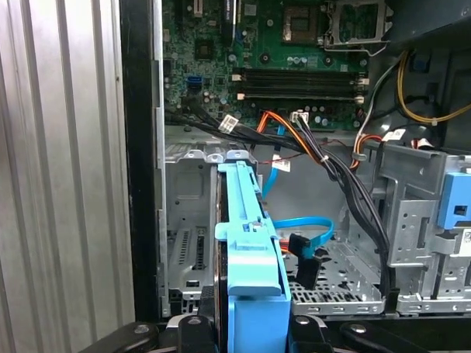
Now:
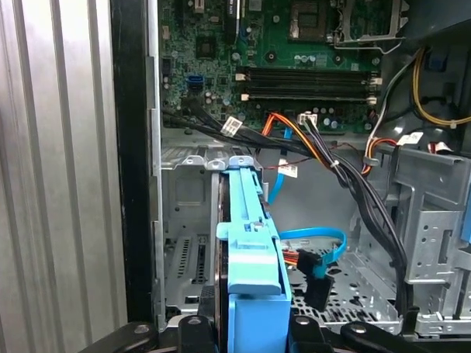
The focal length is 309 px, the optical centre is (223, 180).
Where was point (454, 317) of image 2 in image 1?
[432, 298]
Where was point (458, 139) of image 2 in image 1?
[440, 135]
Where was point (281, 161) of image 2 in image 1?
[274, 156]
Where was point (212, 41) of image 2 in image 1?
[210, 44]
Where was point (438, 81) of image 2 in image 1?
[422, 81]
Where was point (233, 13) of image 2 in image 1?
[230, 19]
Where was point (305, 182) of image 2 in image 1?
[297, 176]
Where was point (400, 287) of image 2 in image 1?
[383, 271]
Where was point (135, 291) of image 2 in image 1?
[141, 274]
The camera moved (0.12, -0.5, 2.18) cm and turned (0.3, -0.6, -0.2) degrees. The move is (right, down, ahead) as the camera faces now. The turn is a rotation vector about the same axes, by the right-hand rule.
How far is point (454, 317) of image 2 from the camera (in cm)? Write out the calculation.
In image 1: (432, 298)
Lens distortion: small
Without the rotation = (432, 298) rotated by (-0.3, 0.6, 0.2) degrees = (437, 301)
Parallax in x = 437 - 454 = -17 px
Pixels from centre = 437 - 223 = 214 px
Depth = (focal length · move right - pixels from centre · move ahead) / parallax = (309 · 0.12 - 214 · 2.18) / (-17) = (37.08 - 466.52) / (-17) = -429.44 / (-17) = 25.3 cm
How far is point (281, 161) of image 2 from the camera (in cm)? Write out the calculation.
In image 1: (274, 156)
Lens distortion: small
Without the rotation = (274, 156) rotated by (-0.3, 0.6, 0.2) degrees = (277, 158)
Parallax in x = 277 - 281 = -4 px, too small to triangulate
Depth by eye ≈ 31.5 cm
